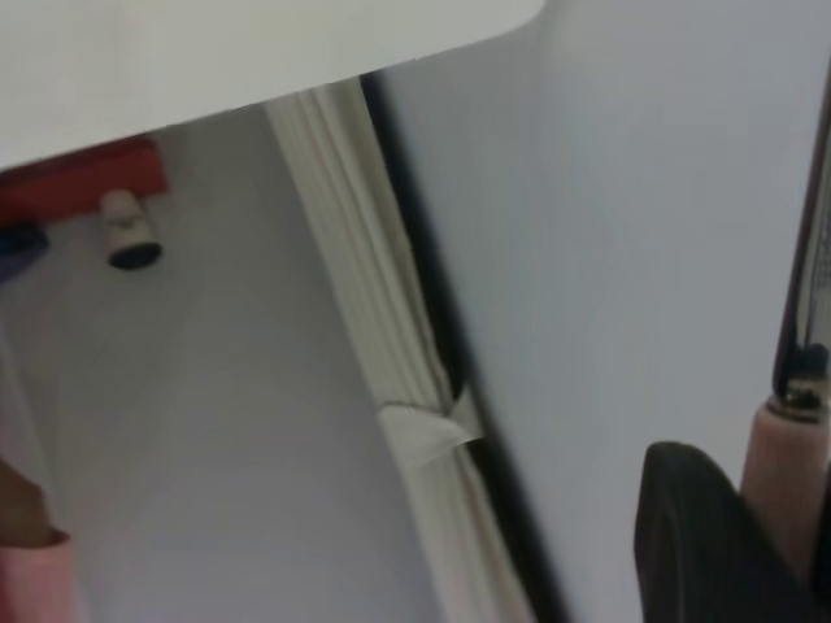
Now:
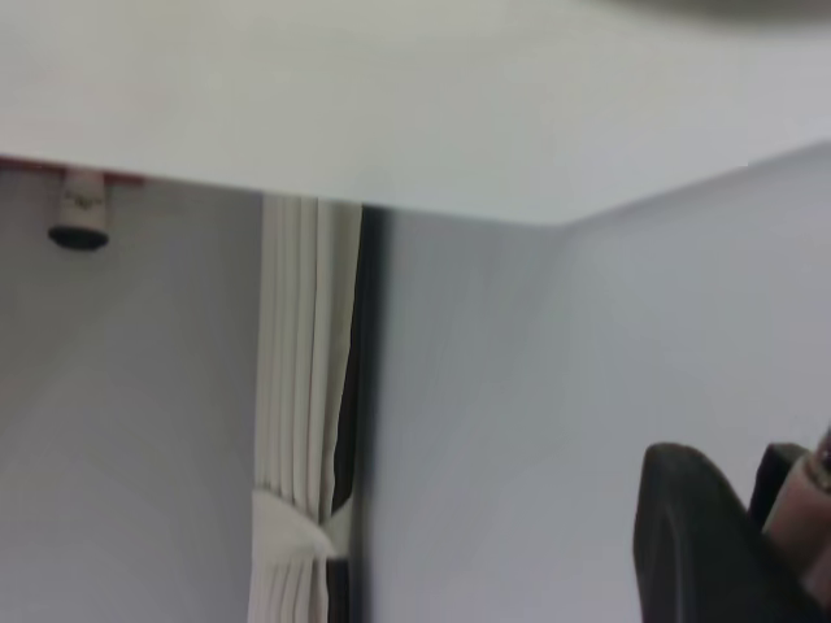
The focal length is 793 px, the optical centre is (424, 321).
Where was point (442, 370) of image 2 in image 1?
[491, 225]
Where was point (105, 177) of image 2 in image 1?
[134, 194]
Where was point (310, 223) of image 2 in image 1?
[325, 153]
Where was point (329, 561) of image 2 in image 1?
[467, 444]
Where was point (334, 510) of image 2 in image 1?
[455, 398]
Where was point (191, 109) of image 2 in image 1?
[144, 34]
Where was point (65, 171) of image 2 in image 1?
[98, 205]
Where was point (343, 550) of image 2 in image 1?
[476, 431]
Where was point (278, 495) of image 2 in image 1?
[400, 404]
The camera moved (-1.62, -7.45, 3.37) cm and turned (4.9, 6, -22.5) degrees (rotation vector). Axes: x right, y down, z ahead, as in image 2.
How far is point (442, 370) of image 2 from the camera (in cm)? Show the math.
Same point in image 1: (491, 225)
Lens distortion: small
Corrected for the turn = (491, 225) rotated by (-4.9, -6, 22.5) degrees = (428, 308)
Disparity in y = 308 - 370 = -62 px
Pixels from centre = 308 - 321 = -13 px
Depth = (focal length * move down - pixels from centre * move ahead) / disparity = (793 * (-7.45) - (-13) * 3.37) / (-62) = (-5907.85 - (-43.81)) / (-62) = -5864.04 / (-62) = 94.6 cm
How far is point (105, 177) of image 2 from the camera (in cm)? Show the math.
Same point in image 1: (134, 194)
Lens distortion: small
Corrected for the turn = (134, 194) rotated by (-4.9, -6, 22.5) degrees = (104, 138)
Disparity in y = 138 - 177 = -39 px
Pixels from centre = 138 - 321 = -183 px
Depth = (focal length * move down - pixels from centre * move ahead) / disparity = (793 * (-7.45) - (-183) * 3.37) / (-39) = (-5907.85 - (-616.71)) / (-39) = -5291.14 / (-39) = 135.7 cm
